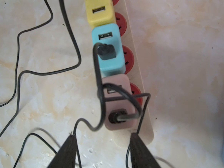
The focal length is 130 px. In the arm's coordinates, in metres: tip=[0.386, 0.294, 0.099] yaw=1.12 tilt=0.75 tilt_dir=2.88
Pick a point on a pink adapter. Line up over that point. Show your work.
Pink adapter: pixel (118, 103)
Spot straight below the gripper: (112, 129)
Error right in the picture ~ 0.012 m
Error up in the picture ~ 0.027 m
Picture right, in the arm's axes = (cos(yaw), sin(yaw)) = (cos(1.12), sin(1.12)) = (0.436, 0.900)
Picture up, in the arm's axes = (-sin(yaw), cos(yaw)) = (-0.900, 0.436)
Move = error right * picture right + error up * picture up = 0.012 * (0.436, 0.900) + 0.027 * (-0.900, 0.436) = (-0.019, 0.023) m
Target = tip + move = (0.386, 0.294) + (-0.019, 0.023) = (0.367, 0.317) m
Length of the move = sqrt((-0.019)**2 + 0.023**2) = 0.030 m
Lined up to begin with (within 0.02 m)? 0.030 >= 0.02, so no
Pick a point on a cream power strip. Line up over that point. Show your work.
Cream power strip: pixel (147, 133)
Spot straight below the gripper: (112, 129)
Error right in the picture ~ 0.039 m
Error up in the picture ~ -0.002 m
Picture right, in the arm's axes = (cos(yaw), sin(yaw)) = (cos(1.12), sin(1.12)) = (0.436, 0.900)
Picture up, in the arm's axes = (-sin(yaw), cos(yaw)) = (-0.900, 0.436)
Move = error right * picture right + error up * picture up = 0.039 * (0.436, 0.900) + (-0.002) * (-0.900, 0.436) = (0.019, 0.034) m
Target = tip + move = (0.386, 0.294) + (0.019, 0.034) = (0.405, 0.328) m
Length of the move = sqrt(0.019**2 + 0.034**2) = 0.039 m
Lined up to begin with (within 0.02 m)? 0.039 >= 0.02, so no
